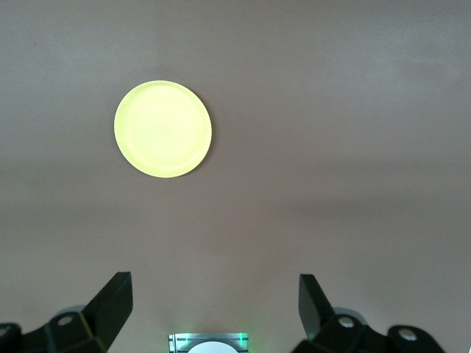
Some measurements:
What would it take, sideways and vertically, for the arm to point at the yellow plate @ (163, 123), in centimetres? 13.0 left, 12.0 up
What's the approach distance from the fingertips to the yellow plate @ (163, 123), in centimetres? 40.9
